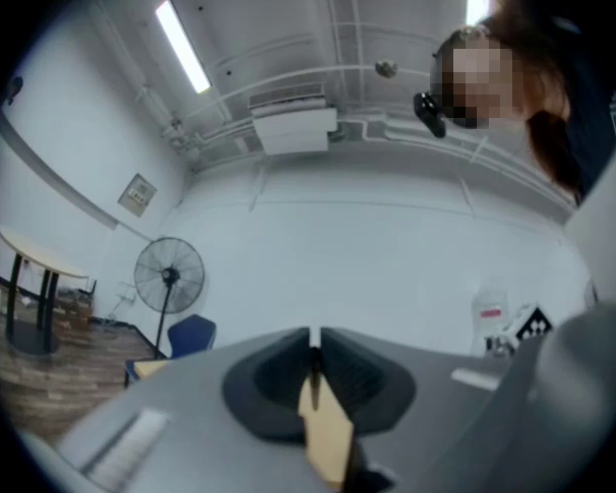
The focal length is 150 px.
1. What's the z-distance of pixel <290, 236> from the camera?
A. 5.0 feet
B. 2.6 feet
A
2. Depth order question: does pixel <201, 134> come after pixel <375, 140> going away from the camera?
A. No
B. Yes
B
3. camera to pixel <235, 184> distance pls
A. 4.8 feet
B. 7.0 feet
B
4. What distance is pixel <369, 152> from the camera at?
A. 3.1 feet
B. 0.7 feet
C. 6.4 feet
D. 1.5 feet
C
